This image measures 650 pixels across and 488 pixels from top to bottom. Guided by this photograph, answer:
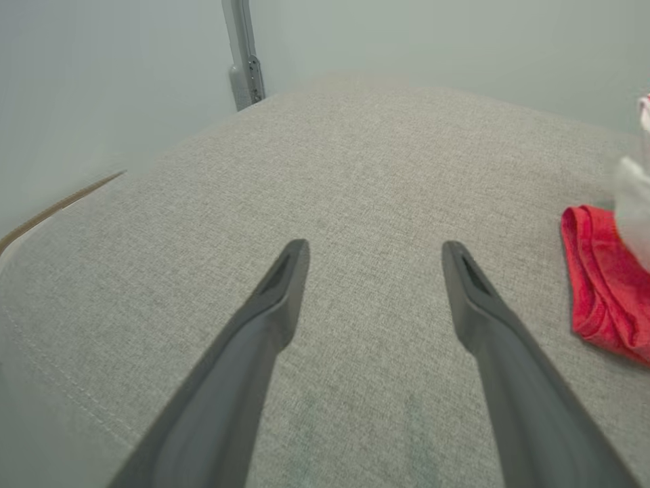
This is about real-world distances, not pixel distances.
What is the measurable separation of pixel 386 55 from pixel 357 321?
682mm

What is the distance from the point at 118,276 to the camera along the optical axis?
21.8 centimetres

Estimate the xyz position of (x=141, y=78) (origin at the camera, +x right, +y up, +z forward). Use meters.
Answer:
(-0.337, 0.306, 0.628)

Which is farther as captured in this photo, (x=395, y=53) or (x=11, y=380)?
(x=395, y=53)

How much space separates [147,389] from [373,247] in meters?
0.14

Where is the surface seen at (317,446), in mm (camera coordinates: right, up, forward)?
(-3, -91, 150)

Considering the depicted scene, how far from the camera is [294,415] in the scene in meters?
0.16

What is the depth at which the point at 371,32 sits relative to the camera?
66.7 centimetres

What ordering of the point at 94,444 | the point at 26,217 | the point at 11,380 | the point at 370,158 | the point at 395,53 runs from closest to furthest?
the point at 94,444 < the point at 11,380 < the point at 370,158 < the point at 26,217 < the point at 395,53

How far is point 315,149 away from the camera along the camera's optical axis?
29.1cm

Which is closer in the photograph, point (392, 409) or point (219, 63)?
point (392, 409)

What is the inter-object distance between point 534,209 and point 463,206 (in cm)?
5.2

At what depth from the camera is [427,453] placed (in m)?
0.14

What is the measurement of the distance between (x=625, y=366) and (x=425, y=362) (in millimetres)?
102

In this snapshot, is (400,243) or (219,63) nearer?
(400,243)

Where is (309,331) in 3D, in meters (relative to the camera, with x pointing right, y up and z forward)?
(-0.007, -0.047, 0.180)

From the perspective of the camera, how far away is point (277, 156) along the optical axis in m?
0.29

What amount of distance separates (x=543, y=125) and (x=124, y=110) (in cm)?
68.2

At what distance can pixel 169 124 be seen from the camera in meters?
0.71

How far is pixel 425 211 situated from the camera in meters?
0.23

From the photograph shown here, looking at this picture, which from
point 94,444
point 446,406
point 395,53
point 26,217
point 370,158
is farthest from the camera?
point 395,53

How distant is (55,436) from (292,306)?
0.18m

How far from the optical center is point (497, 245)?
0.20 m
